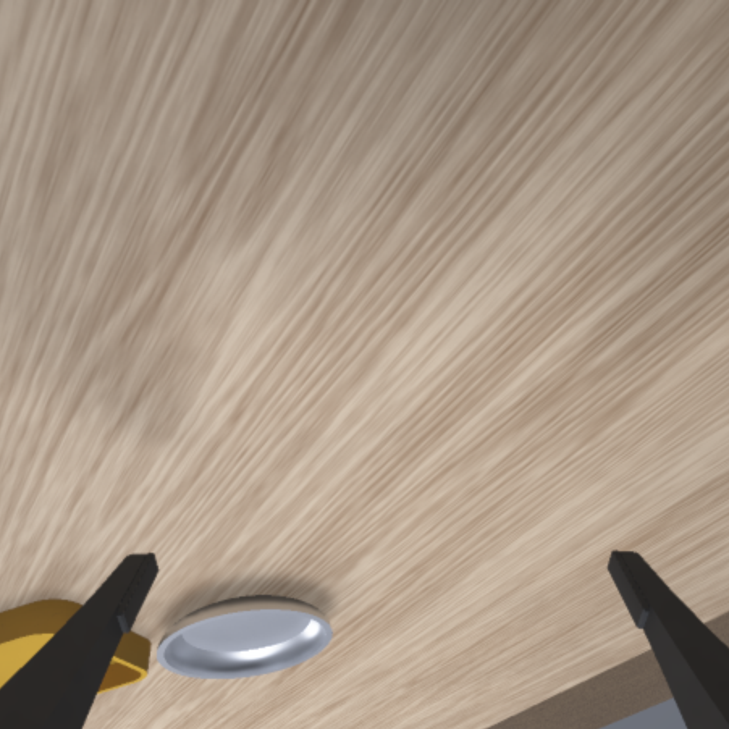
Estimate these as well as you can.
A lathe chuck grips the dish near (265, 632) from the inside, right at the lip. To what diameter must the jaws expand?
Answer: around 64 millimetres
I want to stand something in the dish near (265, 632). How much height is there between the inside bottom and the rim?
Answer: around 8 millimetres
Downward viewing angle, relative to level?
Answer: around 48°
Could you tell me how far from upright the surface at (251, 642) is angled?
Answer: around 89°
